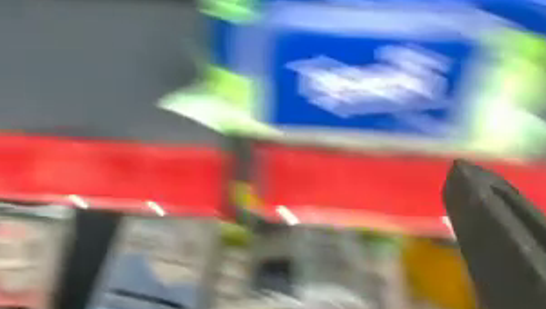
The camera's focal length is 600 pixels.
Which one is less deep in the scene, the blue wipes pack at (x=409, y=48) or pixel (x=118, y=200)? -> the blue wipes pack at (x=409, y=48)
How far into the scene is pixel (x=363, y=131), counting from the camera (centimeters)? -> around 31.6 centimeters
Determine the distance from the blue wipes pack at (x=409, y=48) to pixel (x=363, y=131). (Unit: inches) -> around 1.9 inches
